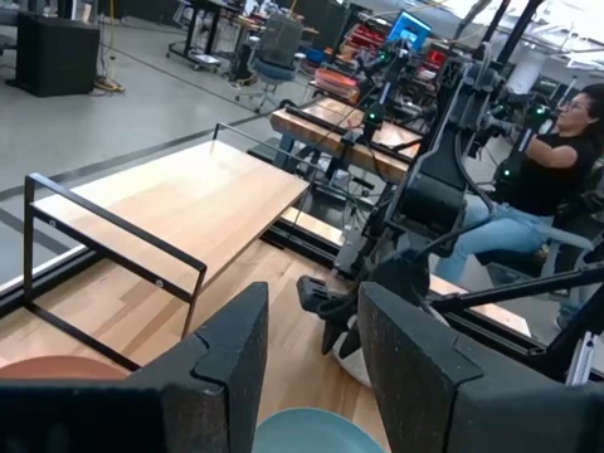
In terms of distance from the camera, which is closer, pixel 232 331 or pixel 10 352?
pixel 232 331

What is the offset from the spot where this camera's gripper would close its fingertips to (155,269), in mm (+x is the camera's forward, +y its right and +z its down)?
(271, -144, 21)

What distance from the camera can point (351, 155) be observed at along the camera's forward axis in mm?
1727

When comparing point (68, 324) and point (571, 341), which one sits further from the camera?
point (571, 341)

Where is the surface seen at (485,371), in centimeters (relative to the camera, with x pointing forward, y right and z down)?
(6.3, 2.8, 2.2)

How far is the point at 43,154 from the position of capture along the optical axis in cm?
248.7

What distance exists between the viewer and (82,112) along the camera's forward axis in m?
3.251

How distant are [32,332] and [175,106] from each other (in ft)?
13.815

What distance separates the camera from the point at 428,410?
0.069 m

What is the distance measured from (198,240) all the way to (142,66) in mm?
5412

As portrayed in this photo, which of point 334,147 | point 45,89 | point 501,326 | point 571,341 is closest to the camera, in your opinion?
point 571,341

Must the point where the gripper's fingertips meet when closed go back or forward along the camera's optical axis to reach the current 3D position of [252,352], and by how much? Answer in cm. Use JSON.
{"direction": "back", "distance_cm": 3.6}

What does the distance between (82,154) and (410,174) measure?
8.986 ft

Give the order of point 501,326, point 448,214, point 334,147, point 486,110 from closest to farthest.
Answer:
1. point 448,214
2. point 486,110
3. point 501,326
4. point 334,147

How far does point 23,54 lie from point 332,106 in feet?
8.743

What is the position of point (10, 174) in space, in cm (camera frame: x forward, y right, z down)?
(217.0, -162.0, -29.1)

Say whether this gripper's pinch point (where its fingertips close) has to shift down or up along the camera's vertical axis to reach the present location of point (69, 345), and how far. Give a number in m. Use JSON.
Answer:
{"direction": "down", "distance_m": 0.115}

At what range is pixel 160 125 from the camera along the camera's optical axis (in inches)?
143.44

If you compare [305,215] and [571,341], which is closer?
[571,341]

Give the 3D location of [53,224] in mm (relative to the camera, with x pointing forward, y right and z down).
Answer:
(395, -250, -2)

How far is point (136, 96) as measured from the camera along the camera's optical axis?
409.0 centimetres

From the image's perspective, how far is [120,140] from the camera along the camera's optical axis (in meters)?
3.072

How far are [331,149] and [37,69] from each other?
2.779 meters

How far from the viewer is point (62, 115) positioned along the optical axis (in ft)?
10.122

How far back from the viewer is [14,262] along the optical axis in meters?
1.632

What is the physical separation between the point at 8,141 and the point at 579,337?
3.008m

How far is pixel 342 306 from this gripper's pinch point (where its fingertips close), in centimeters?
41.1
